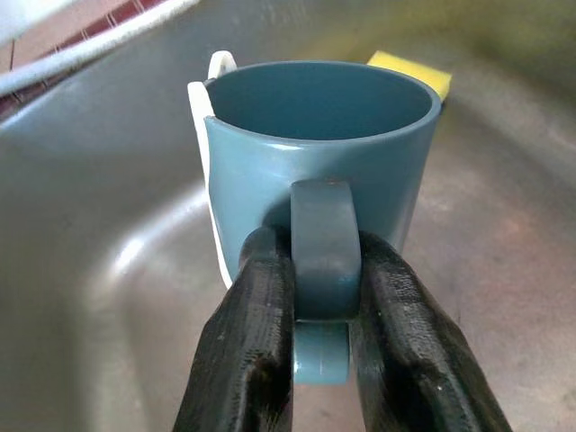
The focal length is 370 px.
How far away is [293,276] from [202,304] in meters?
0.219

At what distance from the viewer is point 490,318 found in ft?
0.683

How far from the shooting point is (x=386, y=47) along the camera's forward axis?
27.6 cm

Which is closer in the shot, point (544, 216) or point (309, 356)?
point (309, 356)

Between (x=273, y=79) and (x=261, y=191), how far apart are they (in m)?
0.072

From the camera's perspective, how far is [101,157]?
242 mm

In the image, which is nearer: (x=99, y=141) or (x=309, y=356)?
(x=309, y=356)

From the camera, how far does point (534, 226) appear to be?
0.731 ft

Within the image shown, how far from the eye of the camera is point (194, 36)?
0.710 ft

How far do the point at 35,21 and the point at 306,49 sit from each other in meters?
0.191

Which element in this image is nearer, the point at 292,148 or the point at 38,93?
the point at 292,148

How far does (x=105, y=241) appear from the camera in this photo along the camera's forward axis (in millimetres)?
272

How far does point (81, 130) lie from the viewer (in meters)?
0.226

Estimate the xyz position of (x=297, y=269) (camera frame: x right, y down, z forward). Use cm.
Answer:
(0.1, 1.1, 7.5)

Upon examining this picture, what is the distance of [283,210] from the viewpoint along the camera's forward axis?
10.0 cm

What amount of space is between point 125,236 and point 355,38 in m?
0.229

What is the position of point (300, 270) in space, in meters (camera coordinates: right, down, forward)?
(0.002, 0.012, 0.075)

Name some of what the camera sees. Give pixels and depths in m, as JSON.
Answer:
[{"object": "blue mug", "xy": [315, 153], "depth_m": 0.089}]
